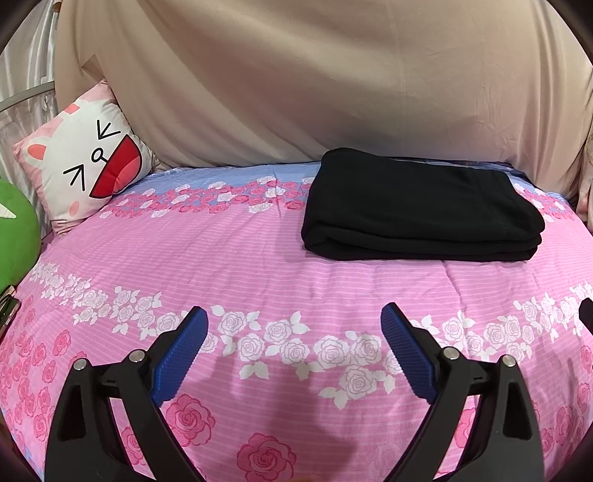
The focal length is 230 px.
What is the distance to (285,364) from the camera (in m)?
0.146

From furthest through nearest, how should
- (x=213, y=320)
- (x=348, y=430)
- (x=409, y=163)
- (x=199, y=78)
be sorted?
(x=199, y=78) → (x=409, y=163) → (x=213, y=320) → (x=348, y=430)

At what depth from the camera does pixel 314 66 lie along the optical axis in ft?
0.962

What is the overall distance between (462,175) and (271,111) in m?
0.353

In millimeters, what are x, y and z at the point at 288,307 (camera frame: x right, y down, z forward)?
(-7, 56, 190)

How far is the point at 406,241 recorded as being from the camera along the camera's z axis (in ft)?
0.700

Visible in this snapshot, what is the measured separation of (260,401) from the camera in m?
0.124

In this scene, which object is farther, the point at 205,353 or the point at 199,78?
the point at 199,78

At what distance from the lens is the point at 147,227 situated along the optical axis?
1.090 ft

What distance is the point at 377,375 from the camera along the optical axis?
5.21 inches

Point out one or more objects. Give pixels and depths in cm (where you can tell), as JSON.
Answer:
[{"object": "black pants", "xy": [418, 206], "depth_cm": 23.1}, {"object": "beige sheet", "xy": [313, 78], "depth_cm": 31.1}, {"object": "pink rose bedspread", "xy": [257, 259], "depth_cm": 24.4}, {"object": "green plush", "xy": [10, 244]}, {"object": "cat-face cushion", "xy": [86, 165]}]

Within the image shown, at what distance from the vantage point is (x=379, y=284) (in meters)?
0.201

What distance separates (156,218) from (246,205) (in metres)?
0.171

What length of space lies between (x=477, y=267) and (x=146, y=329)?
0.345 meters

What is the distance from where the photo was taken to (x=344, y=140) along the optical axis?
1.362 ft

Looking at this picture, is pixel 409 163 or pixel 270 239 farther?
pixel 409 163

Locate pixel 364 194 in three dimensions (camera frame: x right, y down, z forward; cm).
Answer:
(7.7, -5.3, 25.4)

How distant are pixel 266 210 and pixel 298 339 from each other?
21.6cm
